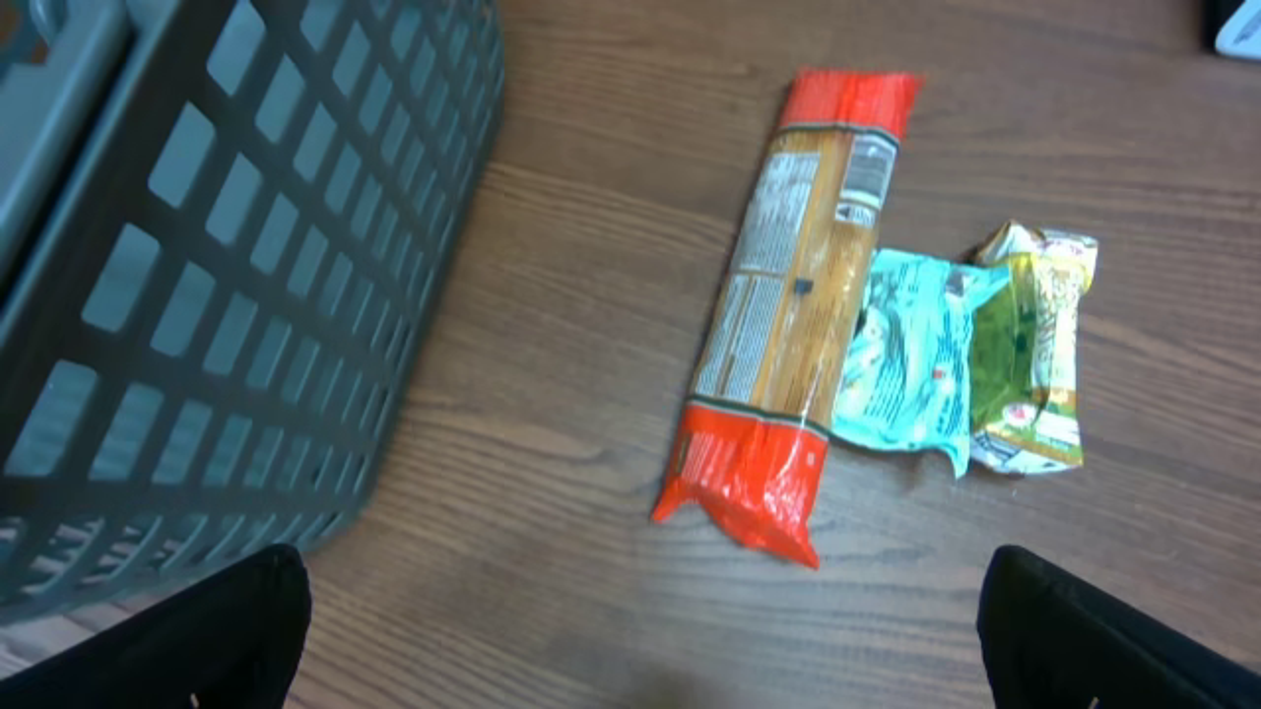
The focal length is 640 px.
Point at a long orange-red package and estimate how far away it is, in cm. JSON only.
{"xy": [751, 444], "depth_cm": 33.0}
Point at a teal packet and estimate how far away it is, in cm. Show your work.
Location: (903, 392)
Endpoints: (851, 343), (968, 369)
Apparent size = √((968 − 851)² + (369 − 343)²) = 120 px
Actual size ≈ 6.1 cm
Depth = focal length × actual size / apparent size = 640 × 6.1 / 120 = 32.5 cm
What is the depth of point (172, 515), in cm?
19.6
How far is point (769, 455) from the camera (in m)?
0.326
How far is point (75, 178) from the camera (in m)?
0.127
